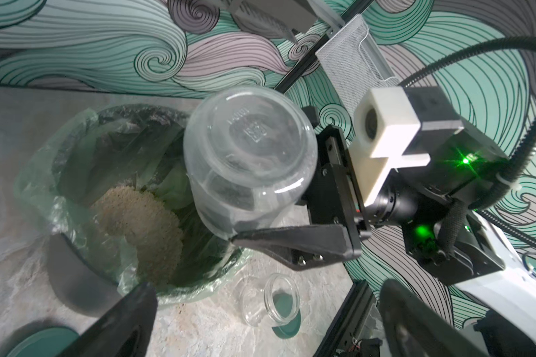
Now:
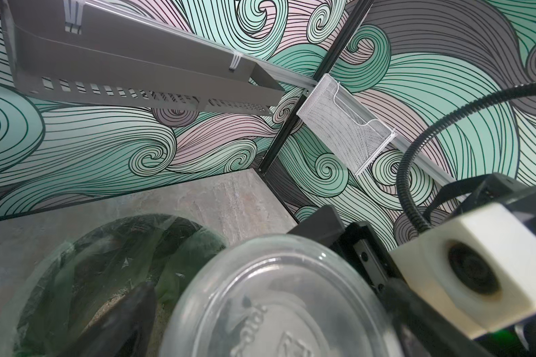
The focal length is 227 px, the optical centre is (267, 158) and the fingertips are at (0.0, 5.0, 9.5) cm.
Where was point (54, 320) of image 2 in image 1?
[77, 181]
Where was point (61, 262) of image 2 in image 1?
[86, 127]
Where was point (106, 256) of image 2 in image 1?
[125, 137]
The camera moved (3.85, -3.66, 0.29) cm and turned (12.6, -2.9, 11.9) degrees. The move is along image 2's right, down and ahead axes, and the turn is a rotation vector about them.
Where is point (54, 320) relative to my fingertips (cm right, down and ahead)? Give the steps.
Match in image 1: (77, 181)
Lens distortion: small, but non-square pixels can throw off triangulation
Estimated depth: about 20.9 cm
Right of the camera: about -19.7 cm
Down from the camera: about 14.0 cm
From the fingertips = (right, down, depth) - fingertips = (-19.7, 14.0, 20.9) - (0.0, 5.0, 9.5) = (-19.7, 9.0, 11.4) cm
Is that point where the fingertips would close? no
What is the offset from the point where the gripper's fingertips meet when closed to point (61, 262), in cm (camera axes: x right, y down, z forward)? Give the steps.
Match in image 1: (86, 127)
Lens distortion: small, but non-square pixels can throw off triangulation
Estimated depth: about 20.7 cm
Right of the camera: about -18.9 cm
Down from the camera: about 8.9 cm
From the fingertips = (right, down, depth) - fingertips = (-18.9, 8.9, 20.7) - (0.0, 5.0, 9.5) = (-18.9, 3.9, 11.2) cm
Is that point where the fingertips would close? no
